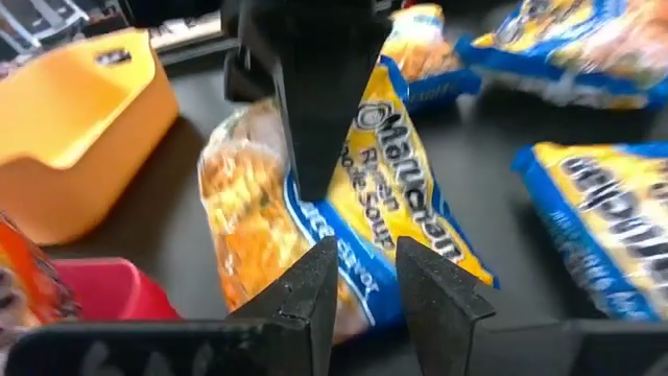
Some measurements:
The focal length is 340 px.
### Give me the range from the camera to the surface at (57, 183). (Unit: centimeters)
22.4

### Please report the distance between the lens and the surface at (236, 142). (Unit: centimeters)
15.0

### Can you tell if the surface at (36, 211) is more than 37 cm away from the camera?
nope

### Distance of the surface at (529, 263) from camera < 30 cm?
yep

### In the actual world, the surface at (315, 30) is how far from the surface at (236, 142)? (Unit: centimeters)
5.8

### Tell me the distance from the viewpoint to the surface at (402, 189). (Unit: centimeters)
13.9

